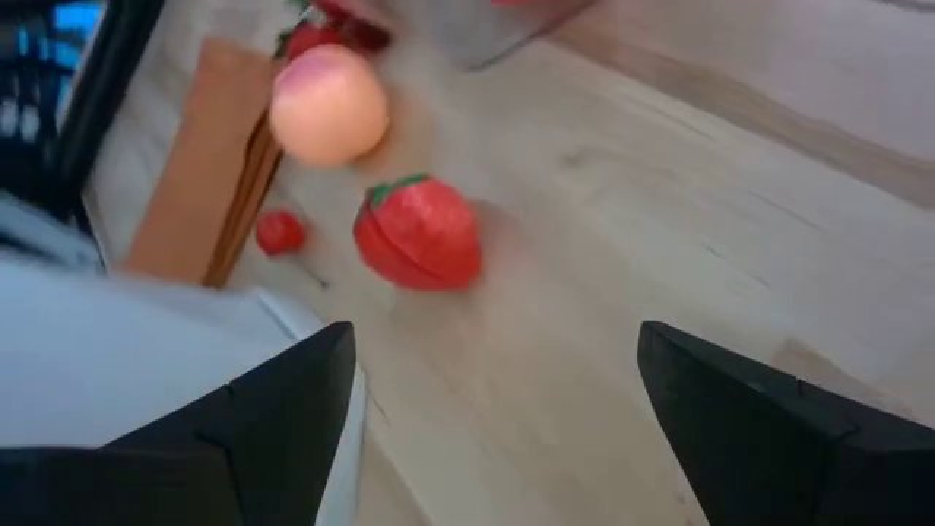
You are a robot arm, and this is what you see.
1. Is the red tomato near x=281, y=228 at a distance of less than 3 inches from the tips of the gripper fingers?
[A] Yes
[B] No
B
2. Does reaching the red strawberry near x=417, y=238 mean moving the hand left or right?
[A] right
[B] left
B
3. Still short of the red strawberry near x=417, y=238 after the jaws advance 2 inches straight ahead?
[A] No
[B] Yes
B
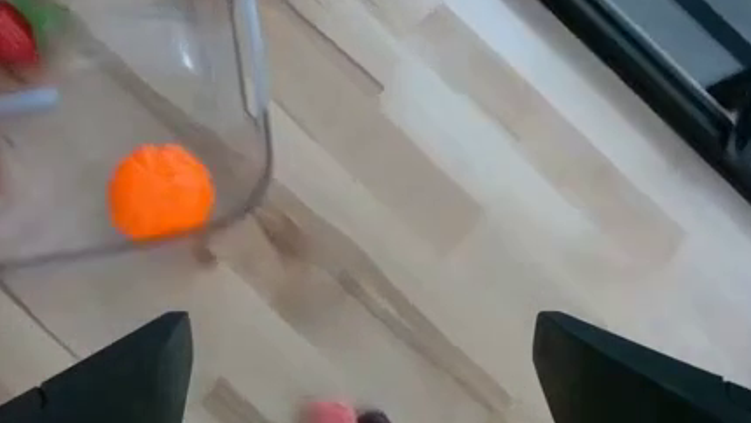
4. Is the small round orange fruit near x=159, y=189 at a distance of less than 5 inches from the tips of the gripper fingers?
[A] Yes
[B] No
B
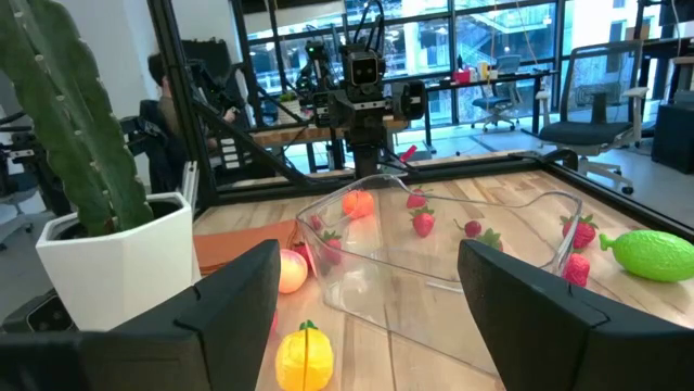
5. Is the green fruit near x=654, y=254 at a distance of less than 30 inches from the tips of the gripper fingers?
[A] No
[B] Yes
B
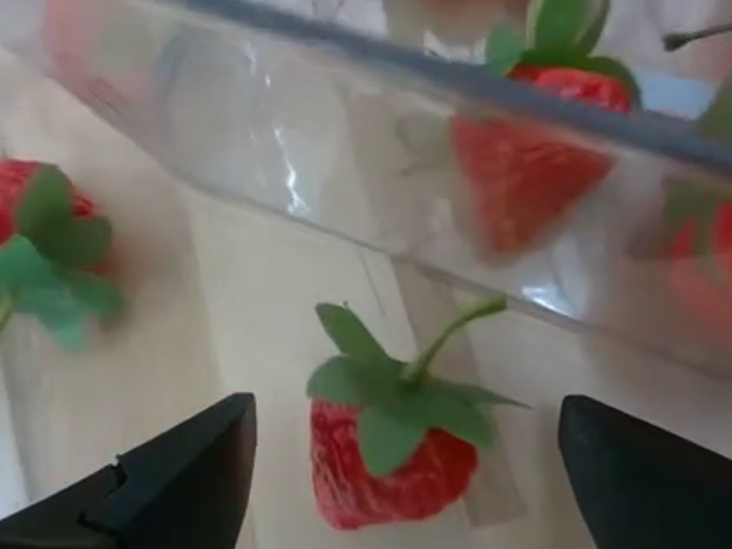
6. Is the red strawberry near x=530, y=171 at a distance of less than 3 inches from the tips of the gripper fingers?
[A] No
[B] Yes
B
